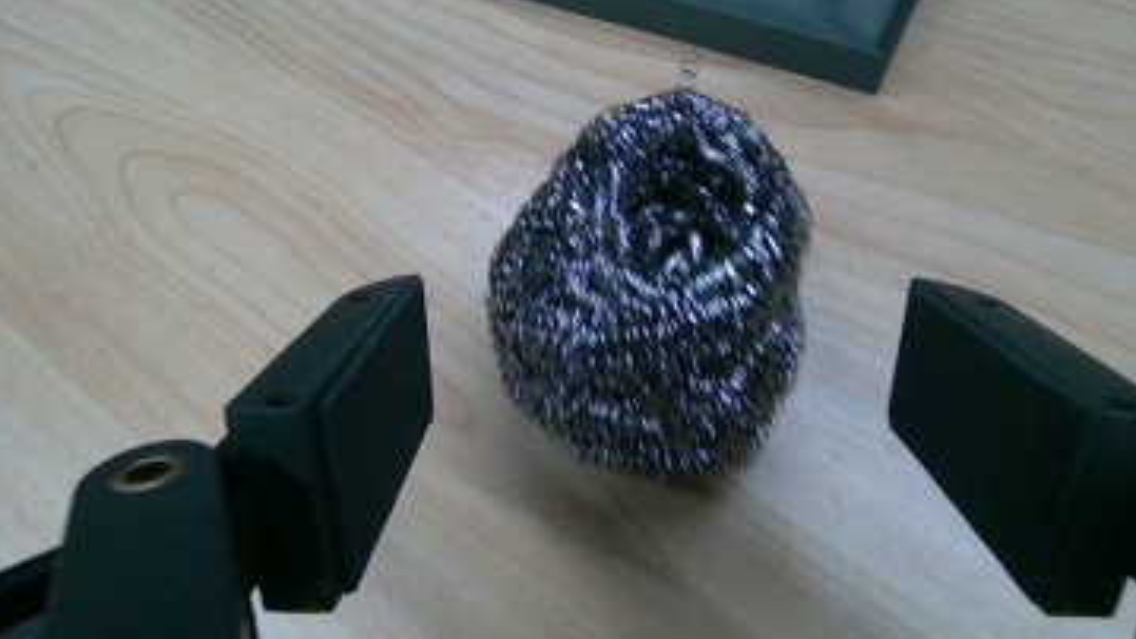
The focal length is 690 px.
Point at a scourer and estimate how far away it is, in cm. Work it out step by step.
Location: (653, 289)
Opposite edges: (556, 434), (774, 151)
Size in the image = √((774 - 556)² + (434 - 151)²) = 357 px
Physical size ≈ 5.7 cm
Depth = focal length × physical size / size in the image = 690 × 5.7 / 357 = 11.0 cm
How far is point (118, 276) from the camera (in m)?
0.164
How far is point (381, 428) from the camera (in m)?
0.082
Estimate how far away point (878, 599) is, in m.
0.125
